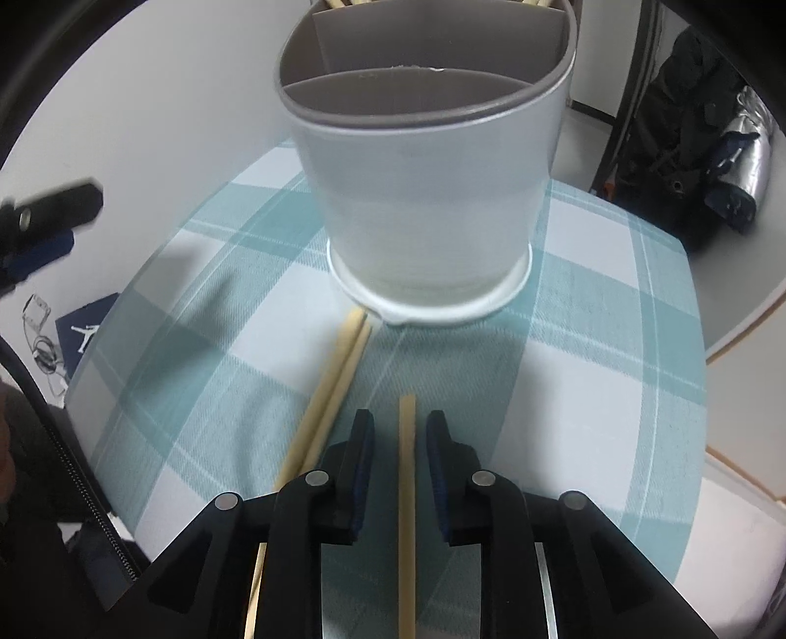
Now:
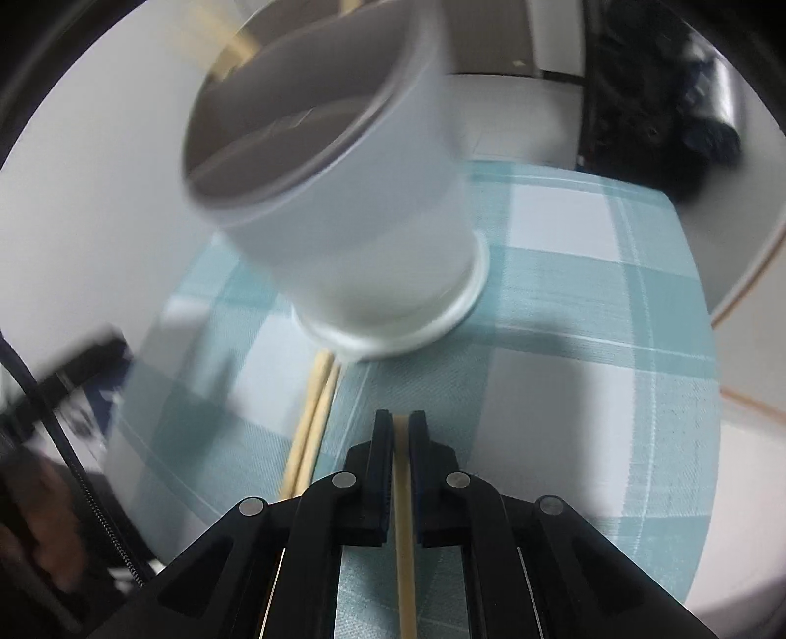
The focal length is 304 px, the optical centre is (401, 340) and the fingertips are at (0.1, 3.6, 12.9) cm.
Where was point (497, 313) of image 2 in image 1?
[531, 307]
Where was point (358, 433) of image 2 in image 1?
[385, 402]
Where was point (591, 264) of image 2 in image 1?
[613, 284]
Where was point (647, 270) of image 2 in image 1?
[659, 301]
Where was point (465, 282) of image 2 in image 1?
[508, 273]
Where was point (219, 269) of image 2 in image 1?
[239, 208]
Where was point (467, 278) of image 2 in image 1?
[511, 269]
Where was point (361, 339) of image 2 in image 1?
[400, 302]
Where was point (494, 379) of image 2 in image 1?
[524, 368]
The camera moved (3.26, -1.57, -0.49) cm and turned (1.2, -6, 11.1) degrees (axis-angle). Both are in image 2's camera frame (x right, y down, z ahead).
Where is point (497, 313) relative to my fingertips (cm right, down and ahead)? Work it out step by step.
Match in image 1: (531, 307)
Lens distortion: too large to triangulate
Depth ≈ 15.2 cm
Right of the camera ≈ 5.0 cm
Down from the camera ≈ -1.4 cm
Offset = (right, down, depth) - fingertips = (5.0, -1.4, 15.2) - (0.1, 3.6, 12.9) = (4.9, -5.0, 2.3) cm
Between the fingers? no
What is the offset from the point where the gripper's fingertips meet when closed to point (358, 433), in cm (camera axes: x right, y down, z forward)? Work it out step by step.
Match in image 1: (385, 402)
Lens distortion: small
Without the rotation = (385, 402) rotated by (-1.2, 6, -11.1) degrees = (430, 408)
Shift in x = 430 - 358 = 72 px
Pixels from centre = 430 - 401 = 29 px
Depth = (focal length * move right - pixels from centre * move ahead) / shift = (304 * 3.26 - 29 * (-0.49)) / 72 = (991.04 - (-14.21)) / 72 = 1005.25 / 72 = 14.0 cm
Right of the camera ≈ -2.0 cm
Down from the camera ≈ 4.5 cm
Offset = (right, down, depth) - fingertips = (-2.0, 4.5, 14.0) - (0.1, 3.6, 12.9) = (-2.1, 0.9, 1.1) cm
Between the fingers? maybe
